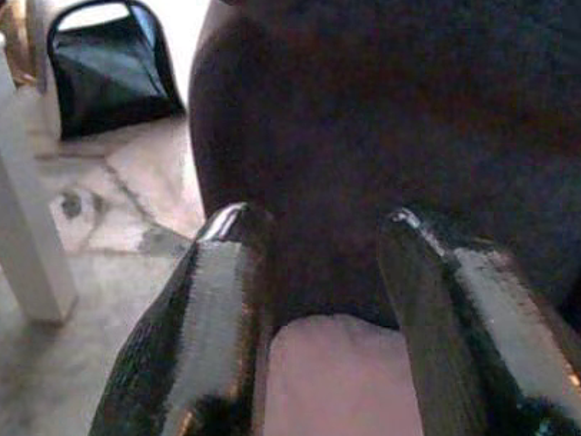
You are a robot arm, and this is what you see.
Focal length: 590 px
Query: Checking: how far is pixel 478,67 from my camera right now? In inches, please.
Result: Its depth is about 8.1 inches.
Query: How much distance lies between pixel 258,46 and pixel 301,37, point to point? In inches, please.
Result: 1.0 inches or so.
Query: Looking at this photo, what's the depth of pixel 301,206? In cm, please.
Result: That's 30.8 centimeters.
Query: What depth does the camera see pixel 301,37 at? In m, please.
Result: Looks like 0.211 meters.
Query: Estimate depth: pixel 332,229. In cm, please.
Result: That's 31.7 centimeters.
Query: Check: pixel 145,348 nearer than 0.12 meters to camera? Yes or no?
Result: Yes.
